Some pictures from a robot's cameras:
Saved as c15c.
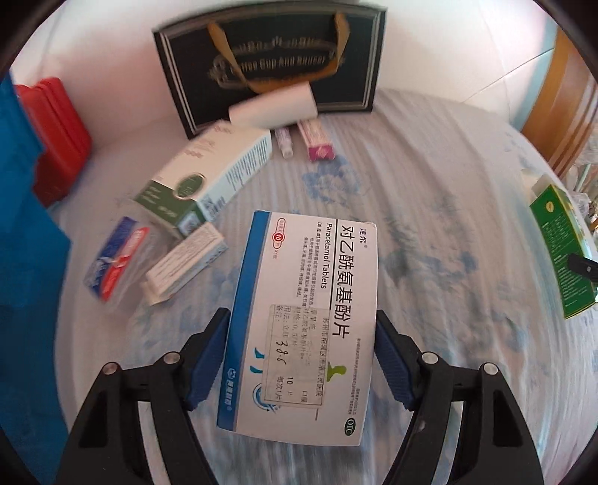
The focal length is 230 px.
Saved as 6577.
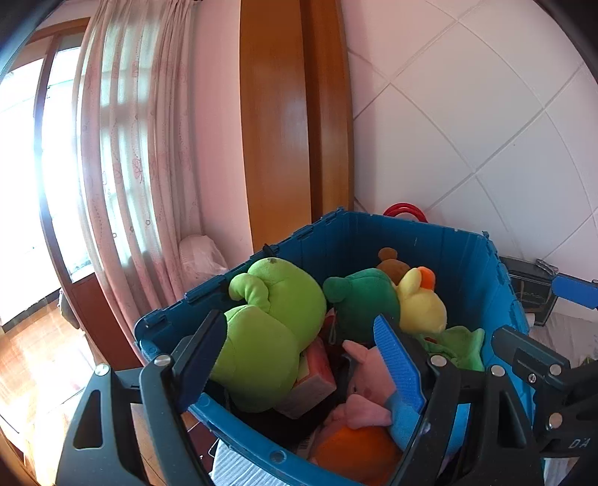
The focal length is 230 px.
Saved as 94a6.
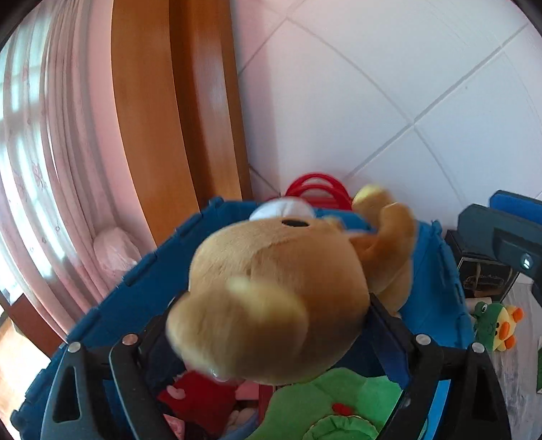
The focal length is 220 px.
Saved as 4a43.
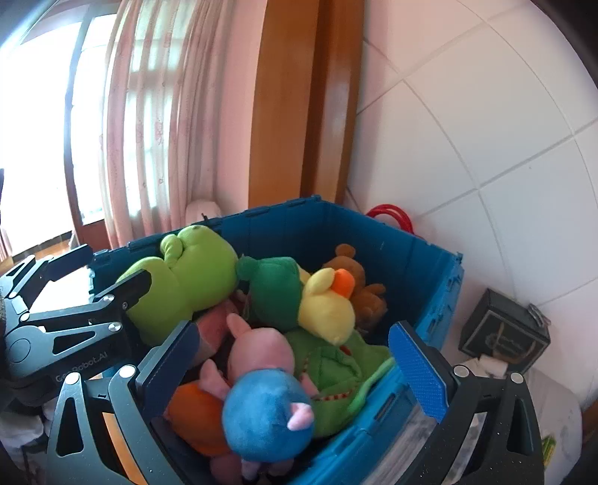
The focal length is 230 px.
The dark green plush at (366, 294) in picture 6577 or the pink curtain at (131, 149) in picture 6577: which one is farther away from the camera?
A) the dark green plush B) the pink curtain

B

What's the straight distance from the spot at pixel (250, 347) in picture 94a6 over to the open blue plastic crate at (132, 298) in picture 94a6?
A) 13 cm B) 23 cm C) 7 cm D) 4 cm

B

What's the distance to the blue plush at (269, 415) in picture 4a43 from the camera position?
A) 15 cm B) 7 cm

A

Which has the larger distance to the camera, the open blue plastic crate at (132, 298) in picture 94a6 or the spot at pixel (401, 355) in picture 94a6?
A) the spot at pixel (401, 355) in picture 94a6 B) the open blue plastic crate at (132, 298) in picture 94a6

B

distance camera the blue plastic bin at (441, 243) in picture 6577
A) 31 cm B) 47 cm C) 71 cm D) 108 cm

B

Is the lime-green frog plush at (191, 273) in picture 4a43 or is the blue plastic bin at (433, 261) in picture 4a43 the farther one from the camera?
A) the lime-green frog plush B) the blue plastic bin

B

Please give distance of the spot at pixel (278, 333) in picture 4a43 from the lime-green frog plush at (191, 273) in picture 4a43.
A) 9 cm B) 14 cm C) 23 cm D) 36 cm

B

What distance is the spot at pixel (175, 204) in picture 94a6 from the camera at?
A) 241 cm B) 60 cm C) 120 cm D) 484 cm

B

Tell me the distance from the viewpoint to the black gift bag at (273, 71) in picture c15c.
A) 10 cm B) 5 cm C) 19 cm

C

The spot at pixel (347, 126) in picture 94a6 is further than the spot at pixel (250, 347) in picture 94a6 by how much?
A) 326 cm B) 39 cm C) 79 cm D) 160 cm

B

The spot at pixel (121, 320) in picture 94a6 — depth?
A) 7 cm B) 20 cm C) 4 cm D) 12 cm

B

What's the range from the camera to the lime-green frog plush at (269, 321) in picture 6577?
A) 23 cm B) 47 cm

A

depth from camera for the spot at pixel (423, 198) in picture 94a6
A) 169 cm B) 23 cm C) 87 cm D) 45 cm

D

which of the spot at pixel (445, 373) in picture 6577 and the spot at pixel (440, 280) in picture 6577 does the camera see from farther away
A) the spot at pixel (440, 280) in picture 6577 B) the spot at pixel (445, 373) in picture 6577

A

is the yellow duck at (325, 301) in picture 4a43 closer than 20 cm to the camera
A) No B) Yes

A

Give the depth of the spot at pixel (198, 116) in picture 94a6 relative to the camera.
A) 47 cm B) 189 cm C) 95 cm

A

